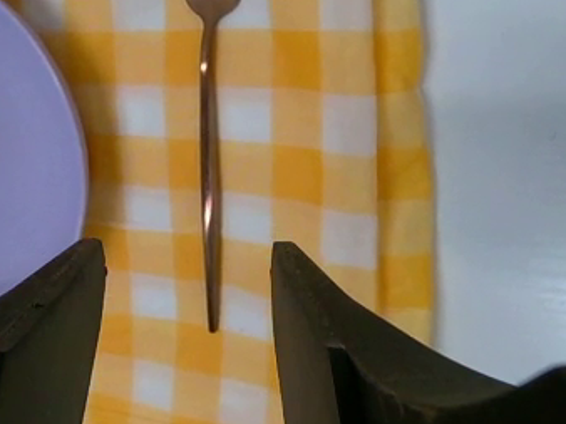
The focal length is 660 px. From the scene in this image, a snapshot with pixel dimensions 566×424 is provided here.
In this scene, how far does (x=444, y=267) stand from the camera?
302 millimetres

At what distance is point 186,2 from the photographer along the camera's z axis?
0.949 ft

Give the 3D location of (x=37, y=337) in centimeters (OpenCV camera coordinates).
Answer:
(-3.6, 1.8, 9.3)

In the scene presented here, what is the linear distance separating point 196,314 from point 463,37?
0.604 ft

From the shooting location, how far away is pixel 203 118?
0.300 metres

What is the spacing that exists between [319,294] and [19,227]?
0.285m

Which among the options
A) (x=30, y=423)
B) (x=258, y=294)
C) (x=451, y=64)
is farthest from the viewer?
(x=258, y=294)

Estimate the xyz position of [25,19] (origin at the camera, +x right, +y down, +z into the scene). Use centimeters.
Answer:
(-12.8, -9.6, 31.0)

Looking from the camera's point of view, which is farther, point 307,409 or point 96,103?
point 96,103

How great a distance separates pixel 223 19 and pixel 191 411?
0.203 metres

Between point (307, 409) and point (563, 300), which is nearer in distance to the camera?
point (307, 409)

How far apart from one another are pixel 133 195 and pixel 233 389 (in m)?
0.112

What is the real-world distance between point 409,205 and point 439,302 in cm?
4.9

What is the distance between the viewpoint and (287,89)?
28.8cm

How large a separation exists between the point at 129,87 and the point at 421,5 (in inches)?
5.42

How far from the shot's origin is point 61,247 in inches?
13.33

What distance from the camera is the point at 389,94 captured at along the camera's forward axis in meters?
0.272

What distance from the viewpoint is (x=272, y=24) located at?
281 millimetres

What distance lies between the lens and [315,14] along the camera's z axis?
266 mm

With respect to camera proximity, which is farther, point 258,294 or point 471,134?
point 258,294

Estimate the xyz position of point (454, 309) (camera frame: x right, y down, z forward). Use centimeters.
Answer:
(7.6, 4.3, 30.6)

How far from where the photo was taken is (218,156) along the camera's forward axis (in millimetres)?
308

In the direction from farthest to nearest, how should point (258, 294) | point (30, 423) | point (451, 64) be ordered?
1. point (258, 294)
2. point (451, 64)
3. point (30, 423)
